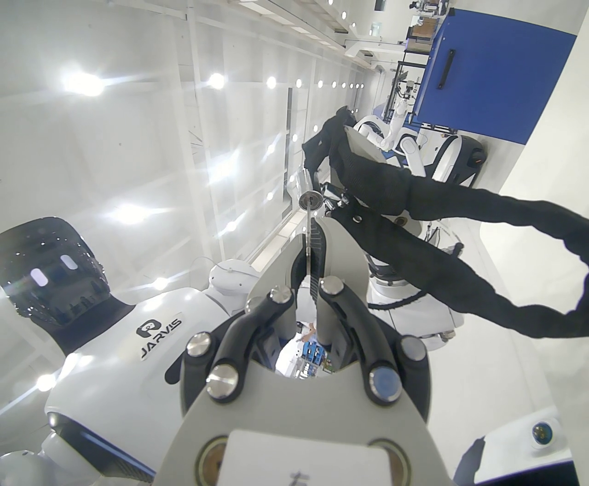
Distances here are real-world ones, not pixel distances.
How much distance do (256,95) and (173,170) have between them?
2176 millimetres

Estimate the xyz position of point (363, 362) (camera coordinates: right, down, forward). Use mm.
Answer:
(18, 39, 64)

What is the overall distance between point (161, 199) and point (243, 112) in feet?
7.099

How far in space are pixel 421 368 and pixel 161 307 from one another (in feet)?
1.432

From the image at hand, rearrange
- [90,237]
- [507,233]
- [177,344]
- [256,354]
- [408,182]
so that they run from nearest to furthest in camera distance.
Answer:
1. [256,354]
2. [408,182]
3. [177,344]
4. [507,233]
5. [90,237]

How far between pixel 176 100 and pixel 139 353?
378.3 centimetres

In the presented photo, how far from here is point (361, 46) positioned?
5.502 m

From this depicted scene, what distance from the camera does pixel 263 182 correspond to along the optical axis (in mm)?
5171

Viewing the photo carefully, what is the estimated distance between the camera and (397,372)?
0.201 feet

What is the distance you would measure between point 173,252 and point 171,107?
225.9cm

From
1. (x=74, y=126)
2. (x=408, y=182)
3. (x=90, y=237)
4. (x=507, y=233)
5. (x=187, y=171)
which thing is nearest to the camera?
(x=408, y=182)

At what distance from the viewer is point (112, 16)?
216.5cm

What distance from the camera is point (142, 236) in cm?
320.5

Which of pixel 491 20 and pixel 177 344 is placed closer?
pixel 177 344

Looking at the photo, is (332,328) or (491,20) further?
(491,20)

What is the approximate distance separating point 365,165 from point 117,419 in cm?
42.4

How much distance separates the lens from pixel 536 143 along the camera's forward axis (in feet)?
1.445

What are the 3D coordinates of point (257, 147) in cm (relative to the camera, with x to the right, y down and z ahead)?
(-94.5, -175.9, 467.0)

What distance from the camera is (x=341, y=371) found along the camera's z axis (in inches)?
2.47

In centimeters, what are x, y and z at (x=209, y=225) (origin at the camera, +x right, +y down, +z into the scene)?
(-177.7, -9.0, 418.1)

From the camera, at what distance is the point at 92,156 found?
245.1cm

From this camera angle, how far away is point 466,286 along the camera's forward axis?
0.518ft

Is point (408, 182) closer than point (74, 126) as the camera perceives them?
Yes
